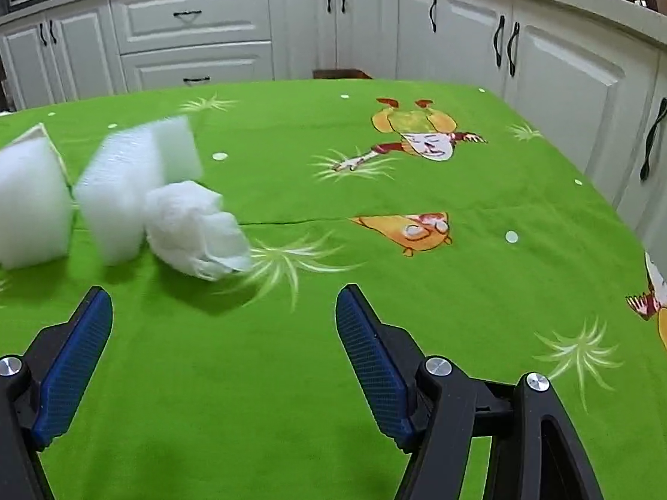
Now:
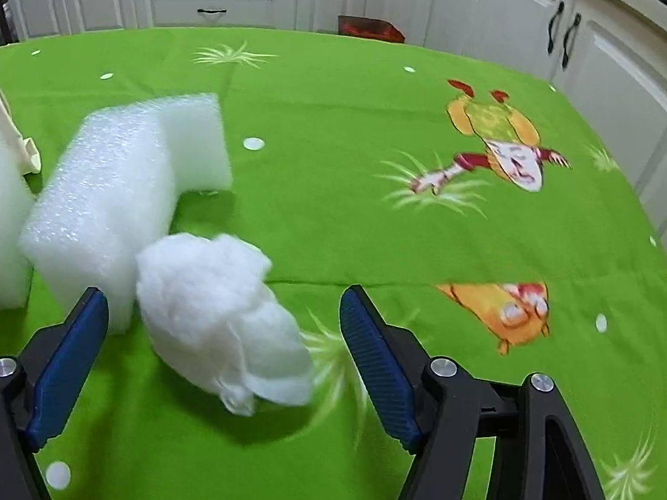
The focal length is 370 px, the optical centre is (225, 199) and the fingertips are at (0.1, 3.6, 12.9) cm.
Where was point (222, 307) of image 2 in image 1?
[189, 206]
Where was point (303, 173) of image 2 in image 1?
[254, 168]
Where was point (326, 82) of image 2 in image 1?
[276, 113]
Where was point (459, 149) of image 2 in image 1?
[377, 142]
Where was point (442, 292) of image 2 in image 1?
[352, 221]
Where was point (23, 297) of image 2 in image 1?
[67, 247]
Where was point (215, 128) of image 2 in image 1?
[190, 139]
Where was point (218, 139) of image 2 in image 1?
[192, 147]
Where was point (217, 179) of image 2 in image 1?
[193, 172]
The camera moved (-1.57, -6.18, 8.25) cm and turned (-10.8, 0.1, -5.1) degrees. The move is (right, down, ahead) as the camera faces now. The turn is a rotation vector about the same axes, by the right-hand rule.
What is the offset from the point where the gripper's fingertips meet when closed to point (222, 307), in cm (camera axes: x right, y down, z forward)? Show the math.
Same point in image 1: (189, 206)
Lens distortion: small
With the camera's turn undone = (189, 206) rotated by (10.8, -0.1, 5.1) degrees = (190, 132)
Shift in y = 132 - 307 = -175 px
Pixels from centre = 132 - 199 = -67 px
Depth = (focal length × move down - pixels from centre × move ahead) / shift = (370 × (-6.18) - (-67) × 8.25) / (-175) = (-2286.6 - (-552.75)) / (-175) = -1733.85 / (-175) = 9.9 cm
Right of the camera = (x - centre x) × depth / focal length = (222 - 225) × 9.9 / 370 = -0.1 cm
Down from the camera = (y - centre y) × depth / focal length = (307 - 199) × 9.9 / 370 = 2.9 cm
From the fingertips = (right, down, depth) - fingertips = (-0.1, 2.9, 9.9) - (0.1, 3.6, 12.9) = (-0.2, -0.7, -3.0) cm
Would the fingertips close on that exact spot? maybe
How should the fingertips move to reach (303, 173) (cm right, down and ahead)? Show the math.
Same point in image 1: (254, 168)
Lens distortion: small
With the camera's turn undone = (254, 168) rotated by (10.8, -0.1, 5.1) degrees = (260, 99)
Shift in y = 99 - 173 = -74 px
Pixels from centre = 99 - 199 = -100 px
Depth = (focal length × move down - pixels from centre × move ahead) / shift = (370 × (-6.18) - (-100) × 8.25) / (-74) = (-2286.6 - (-825)) / (-74) = -1461.6 / (-74) = 19.8 cm
Right of the camera = (x - centre x) × depth / focal length = (303 - 225) × 19.8 / 370 = 4.2 cm
Down from the camera = (y - centre y) × depth / focal length = (173 - 199) × 19.8 / 370 = -1.4 cm
From the fingertips = (right, down, depth) - fingertips = (4.2, -1.4, 19.8) - (0.1, 3.6, 12.9) = (4.1, -5.0, 6.9) cm
Would the fingertips close on that exact spot? no
